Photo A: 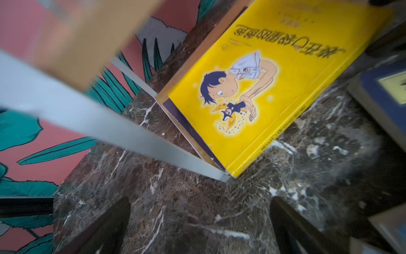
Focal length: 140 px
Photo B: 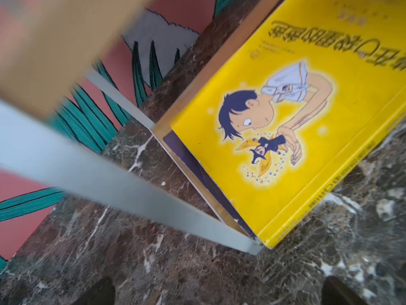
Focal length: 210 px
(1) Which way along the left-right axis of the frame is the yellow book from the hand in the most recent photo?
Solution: Right.
